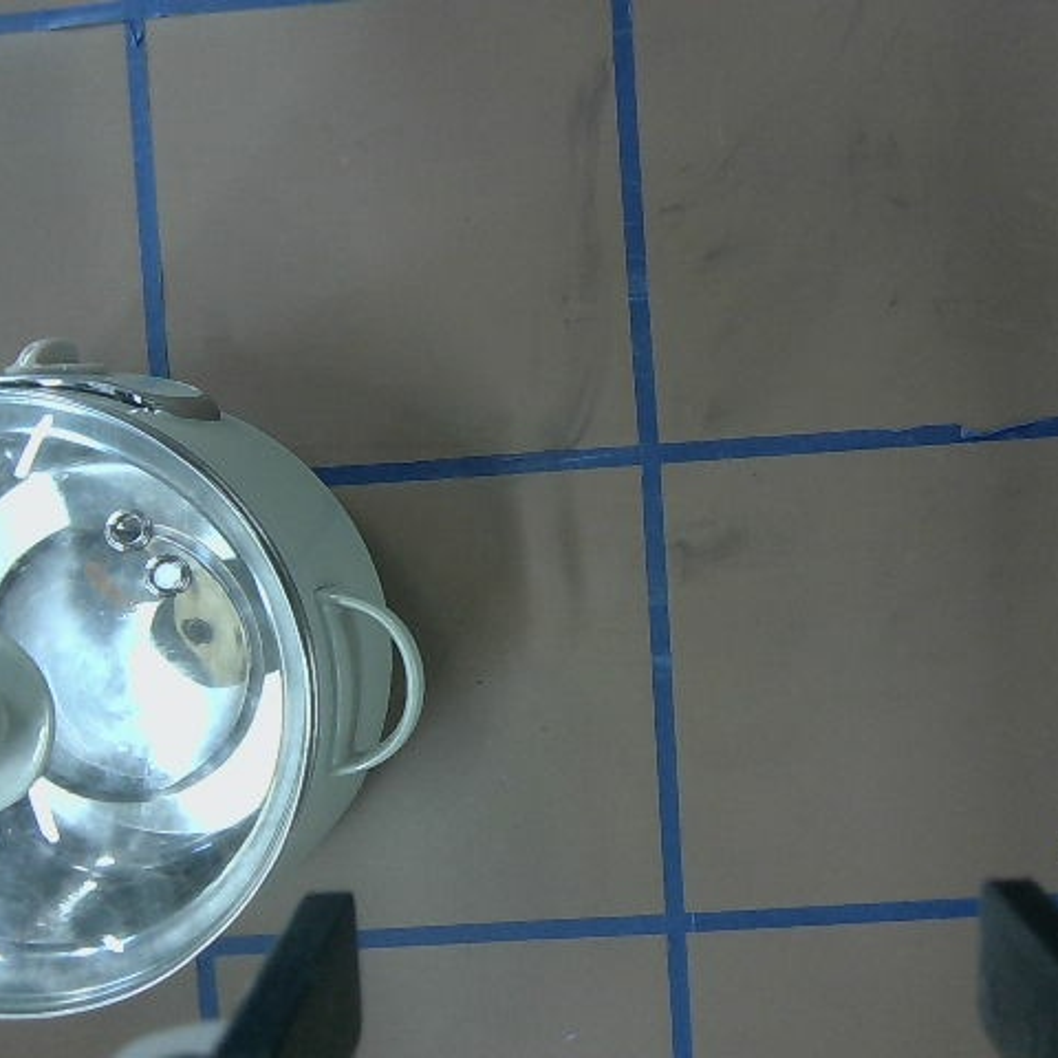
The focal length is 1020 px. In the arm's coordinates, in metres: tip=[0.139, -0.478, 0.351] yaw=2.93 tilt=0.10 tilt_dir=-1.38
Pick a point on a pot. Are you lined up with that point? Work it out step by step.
Pot: pixel (135, 629)
Where the gripper would land: (640, 646)
Error right in the image ≈ -0.235 m
Error up in the image ≈ 0.017 m
Image right, in the arm's axes = (cos(yaw), sin(yaw)) = (cos(2.93), sin(2.93)) = (-0.978, 0.210)
Image up, in the arm's axes = (-sin(yaw), cos(yaw)) = (-0.210, -0.978)
Move = error right × image right + error up × image up = -0.235 × (-0.978, 0.210) + 0.017 × (-0.210, -0.978) = (0.226, -0.066) m
Target = tip + move = (0.139, -0.478) + (0.226, -0.066) = (0.365, -0.544) m
Length of the move = √(0.226² + (-0.066)²) = 0.235 m
Lined up (within 0.02 m)? 0.235 ≥ 0.02, so no
